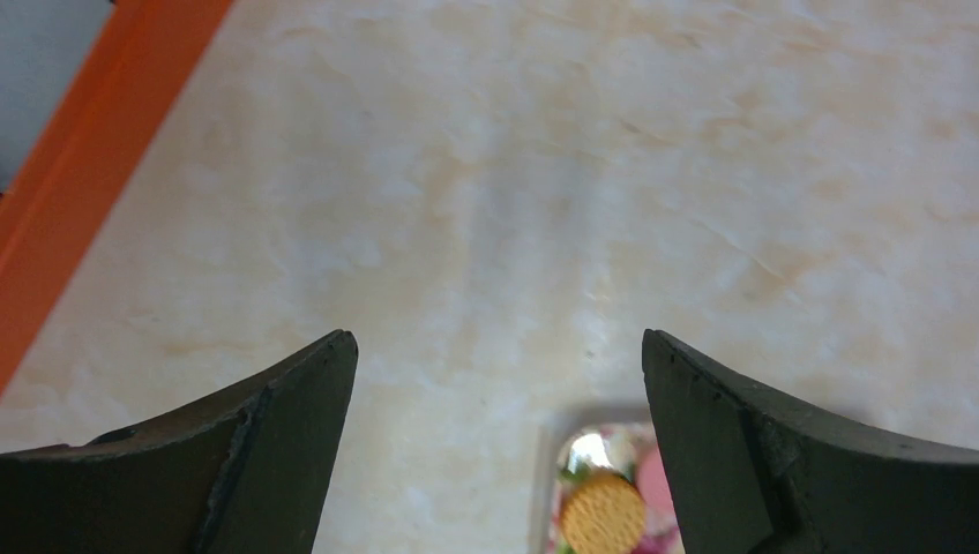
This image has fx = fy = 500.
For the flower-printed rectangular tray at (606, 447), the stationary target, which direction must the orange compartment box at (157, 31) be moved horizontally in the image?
Right
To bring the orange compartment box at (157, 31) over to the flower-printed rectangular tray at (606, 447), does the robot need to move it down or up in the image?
Down
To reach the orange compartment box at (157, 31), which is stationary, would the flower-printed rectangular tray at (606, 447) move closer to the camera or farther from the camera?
Closer
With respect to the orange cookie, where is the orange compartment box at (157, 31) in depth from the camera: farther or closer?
Closer
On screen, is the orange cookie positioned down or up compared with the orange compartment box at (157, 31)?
Down
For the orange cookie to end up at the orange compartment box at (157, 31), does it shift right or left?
Left
